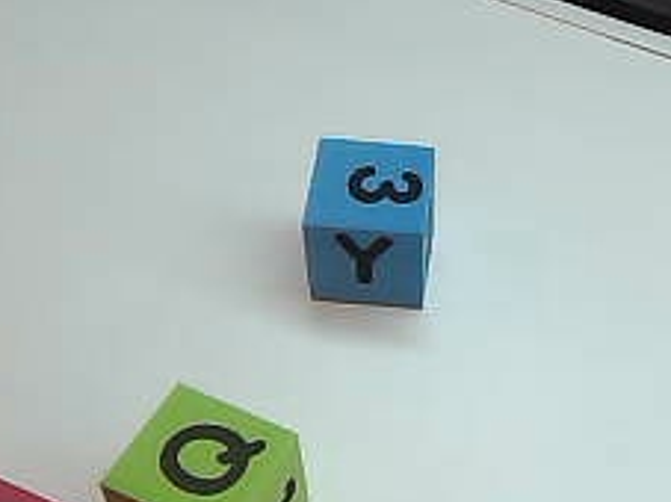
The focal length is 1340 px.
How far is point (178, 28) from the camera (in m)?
0.691
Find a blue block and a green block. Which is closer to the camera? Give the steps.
Blue block: pixel (373, 187), depth ≈ 56.3 cm
Green block: pixel (208, 491), depth ≈ 47.3 cm
Comparison: 47.3 < 56.3
Closer to the camera: green block
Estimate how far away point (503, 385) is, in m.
0.567
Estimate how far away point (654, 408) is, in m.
0.562
